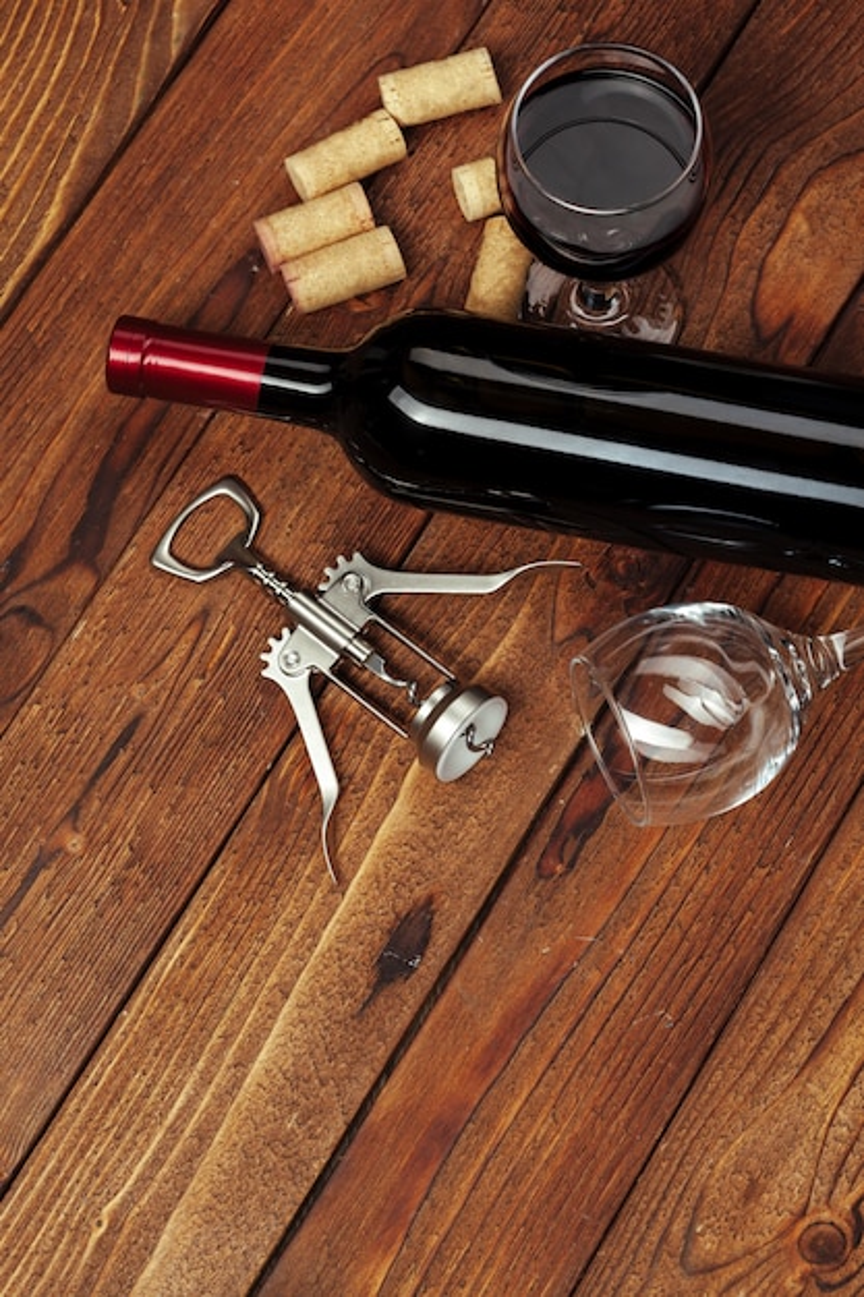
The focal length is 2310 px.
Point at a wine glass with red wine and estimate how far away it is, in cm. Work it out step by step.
Pixel: (603, 185)
Edges: (603, 44), (606, 330)
Size in the image = √((606 − 603)² + (330 − 44)²) = 286 px
True size ≈ 10.6 cm
Depth = focal length × true size / size in the image = 2310 × 10.6 / 286 = 85.6 cm
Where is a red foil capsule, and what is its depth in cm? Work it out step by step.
Pixel: (185, 365)
Edges: (108, 353), (260, 378)
Size in the image = √((260 − 108)² + (378 − 353)²) = 154 px
True size ≈ 5.6 cm
Depth = focal length × true size / size in the image = 2310 × 5.6 / 154 = 84.0 cm
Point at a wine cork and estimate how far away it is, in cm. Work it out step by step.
Pixel: (344, 270)
Edges: (289, 291), (398, 249)
Size in the image = √((398 − 289)² + (291 − 249)²) = 117 px
True size ≈ 4.7 cm
Depth = focal length × true size / size in the image = 2310 × 4.7 / 117 = 92.8 cm
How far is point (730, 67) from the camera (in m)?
0.948
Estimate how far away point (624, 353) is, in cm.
84.2
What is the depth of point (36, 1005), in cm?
93.0
